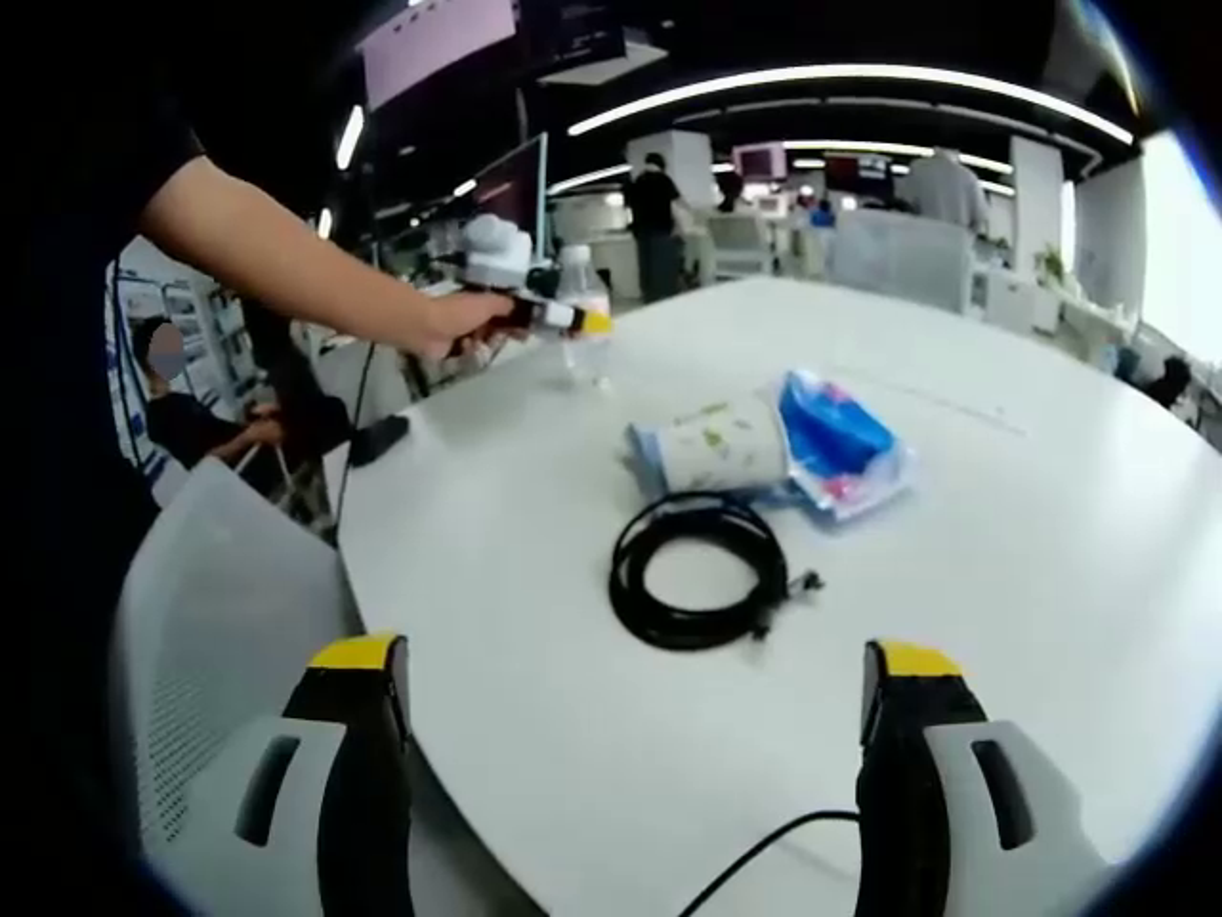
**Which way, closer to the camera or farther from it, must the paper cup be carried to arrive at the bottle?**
Farther

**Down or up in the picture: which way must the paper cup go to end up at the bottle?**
Up

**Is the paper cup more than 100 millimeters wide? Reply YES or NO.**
NO

